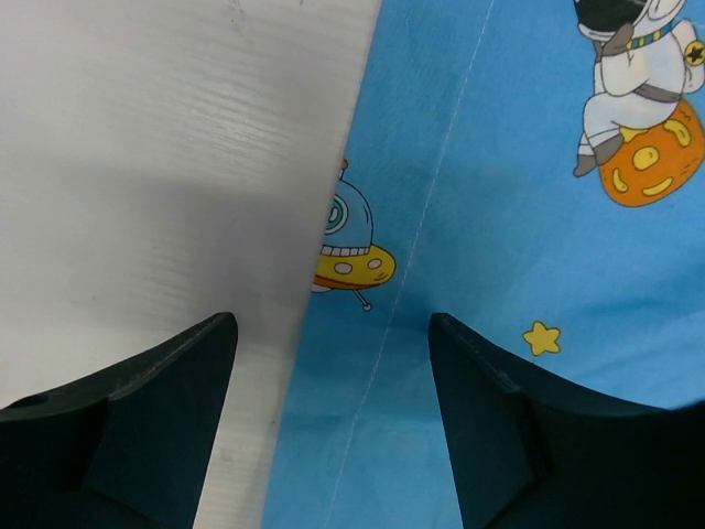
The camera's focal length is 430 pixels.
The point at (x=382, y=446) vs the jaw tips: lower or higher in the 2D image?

lower

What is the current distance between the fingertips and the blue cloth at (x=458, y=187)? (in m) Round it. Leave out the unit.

0.06

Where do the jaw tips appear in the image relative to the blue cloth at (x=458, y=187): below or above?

below

